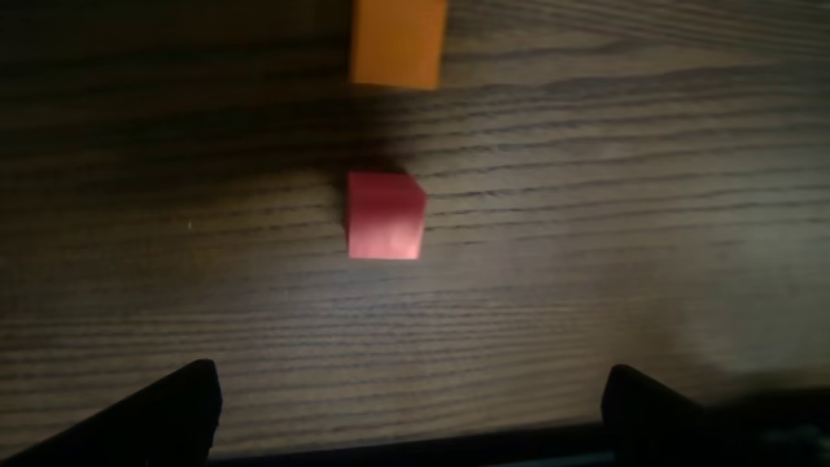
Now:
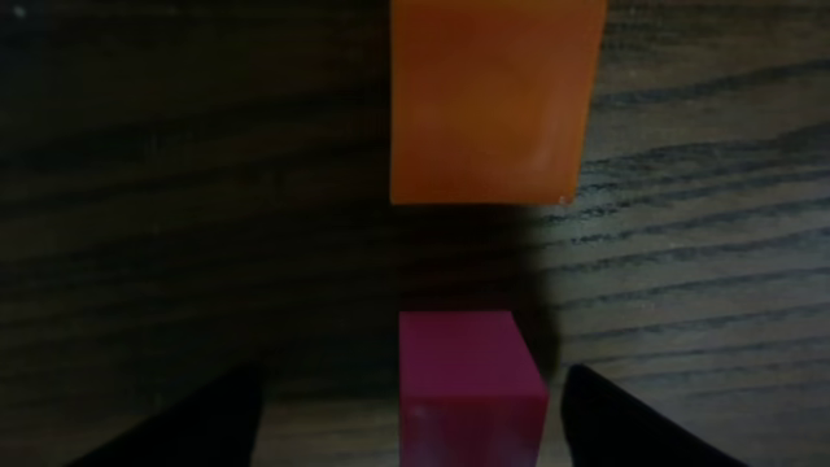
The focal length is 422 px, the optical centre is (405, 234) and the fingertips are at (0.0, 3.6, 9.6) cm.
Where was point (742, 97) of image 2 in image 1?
[525, 63]
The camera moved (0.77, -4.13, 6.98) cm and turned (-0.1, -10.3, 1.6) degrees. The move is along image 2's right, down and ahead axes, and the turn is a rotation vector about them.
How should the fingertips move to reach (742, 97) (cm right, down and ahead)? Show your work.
In image 1: (525, 63)
Lens distortion: small
With the camera's turn undone = (525, 63) rotated by (0.1, 10.3, -1.6) degrees = (607, 45)
Parallax in x = 607 - 742 = -135 px
Pixels from centre = 607 - 405 = 202 px
Depth = (focal length * move right - pixels from centre * move ahead) / parallax = (422 * 0.77 - 202 * 6.98) / (-135) = (324.94 - 1409.96) / (-135) = -1085.02 / (-135) = 8.0 cm
Right of the camera = (x - centre x) * depth / focal length = (742 - 405) * 8.0 / 422 = 6.4 cm
Down from the camera = (y - centre y) * depth / focal length = (97 - 234) * 8.0 / 422 = -2.6 cm
From the fingertips = (right, down, depth) - fingertips = (6.4, -2.6, 8.0) - (0.0, 3.6, 9.6) = (6.4, -6.2, -1.6) cm
Is that point where the fingertips would close? no
